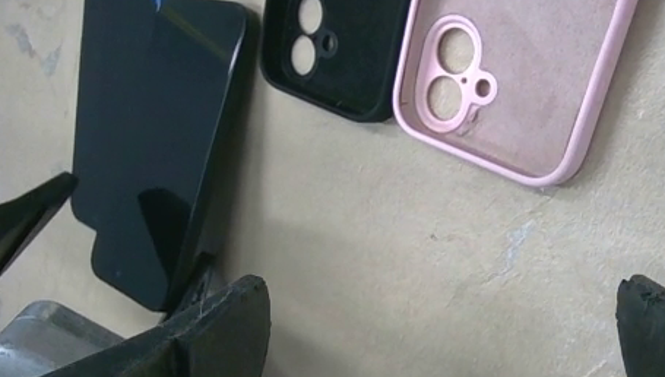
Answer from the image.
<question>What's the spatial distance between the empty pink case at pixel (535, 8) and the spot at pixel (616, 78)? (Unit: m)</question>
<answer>0.037 m</answer>
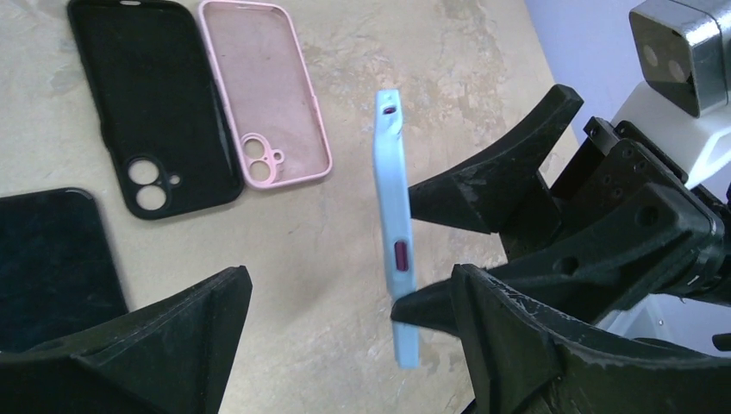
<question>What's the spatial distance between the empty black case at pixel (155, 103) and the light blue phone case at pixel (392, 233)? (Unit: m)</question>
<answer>0.202 m</answer>
